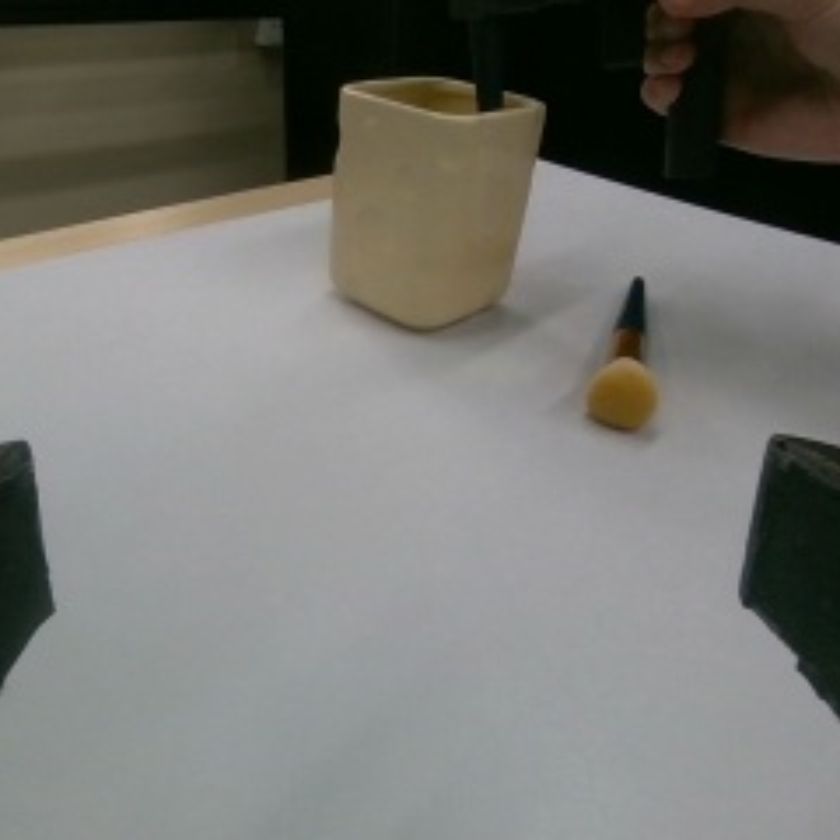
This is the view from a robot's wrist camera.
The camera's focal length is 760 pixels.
The physical width of the cup comes out to 9.5 centimetres.
